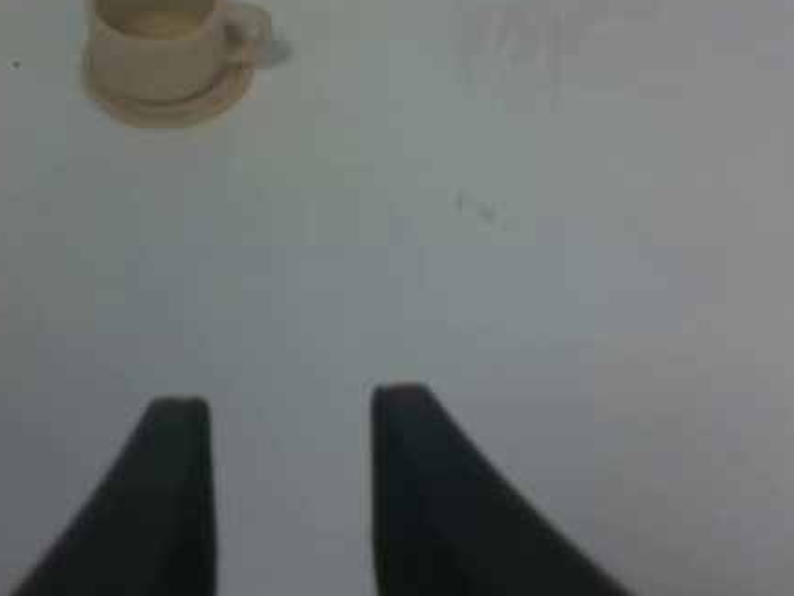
### Which way is the cup located at (187,15), left or right of the gripper jaws? Reply in plain English.
Left, that's it.

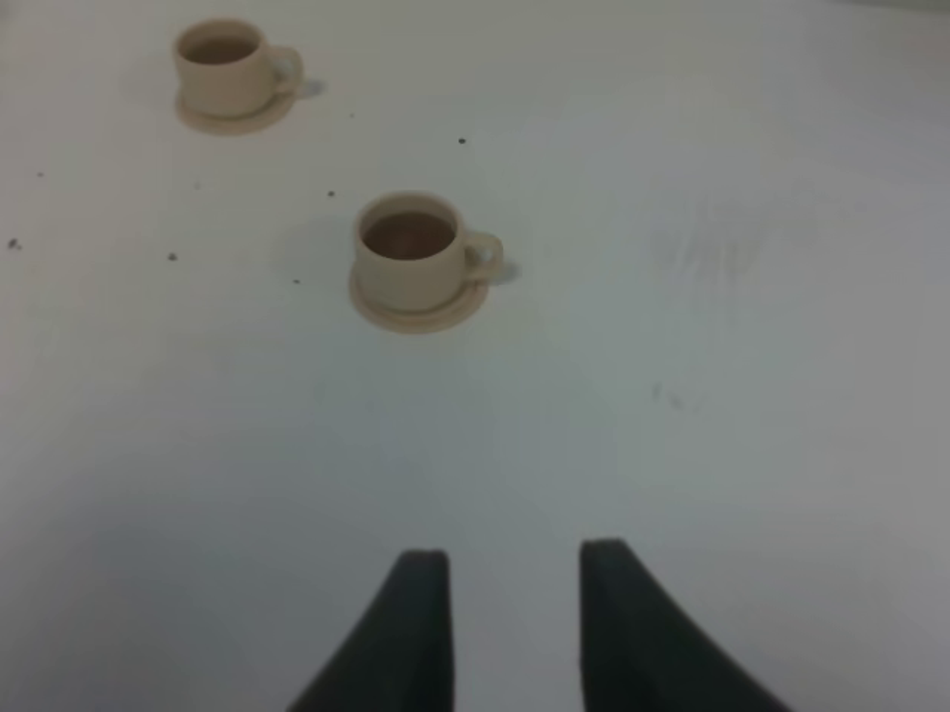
### Which way is the cup located at (426,282), left or right of the gripper jaws? Reply in plain English.
Left, that's it.

